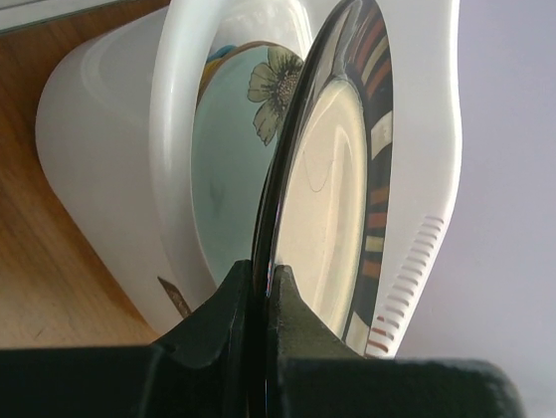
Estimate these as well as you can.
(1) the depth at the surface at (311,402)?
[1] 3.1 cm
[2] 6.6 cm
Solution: [1] 3.1 cm
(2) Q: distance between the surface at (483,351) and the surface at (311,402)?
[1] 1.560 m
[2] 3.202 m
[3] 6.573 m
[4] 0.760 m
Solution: [4] 0.760 m
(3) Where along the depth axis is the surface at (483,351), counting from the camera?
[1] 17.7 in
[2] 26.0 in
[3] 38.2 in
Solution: [2] 26.0 in
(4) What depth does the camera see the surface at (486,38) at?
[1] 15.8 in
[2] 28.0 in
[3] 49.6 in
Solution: [1] 15.8 in
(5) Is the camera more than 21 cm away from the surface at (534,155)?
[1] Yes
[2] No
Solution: [1] Yes
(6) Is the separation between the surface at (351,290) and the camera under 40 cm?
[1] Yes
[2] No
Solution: [1] Yes
